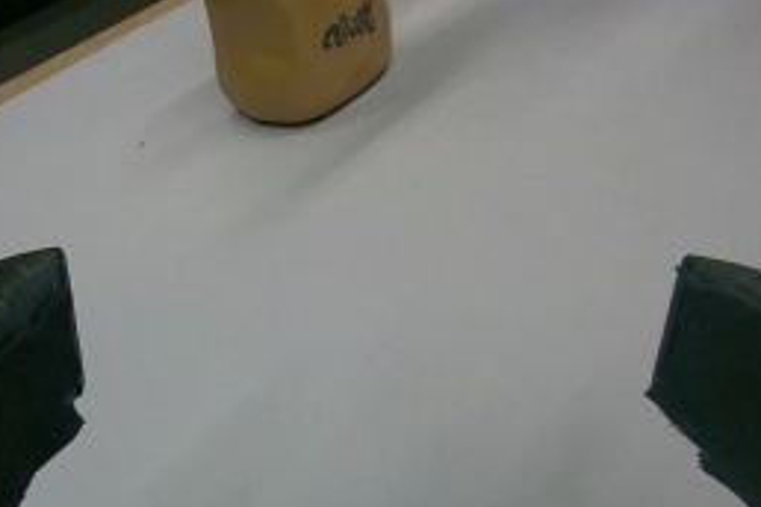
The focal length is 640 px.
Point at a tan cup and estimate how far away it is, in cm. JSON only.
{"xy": [296, 4], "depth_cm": 25.1}
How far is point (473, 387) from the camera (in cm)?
16.7
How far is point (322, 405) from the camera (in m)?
0.17
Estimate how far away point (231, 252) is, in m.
0.23
